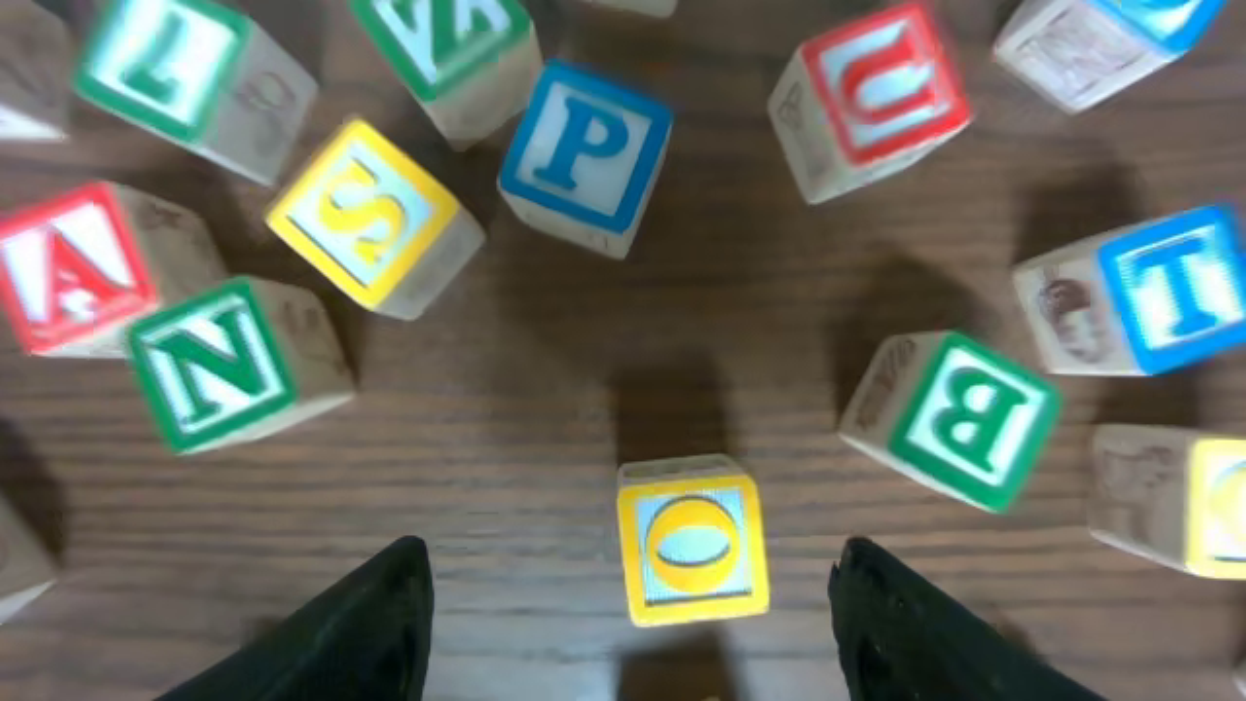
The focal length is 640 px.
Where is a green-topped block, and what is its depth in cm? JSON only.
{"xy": [949, 417], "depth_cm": 13.1}
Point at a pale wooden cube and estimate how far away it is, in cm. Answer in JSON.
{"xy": [867, 108], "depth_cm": 13.3}
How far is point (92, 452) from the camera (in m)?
0.156
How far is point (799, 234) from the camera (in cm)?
16.1
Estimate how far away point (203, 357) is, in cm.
12.8
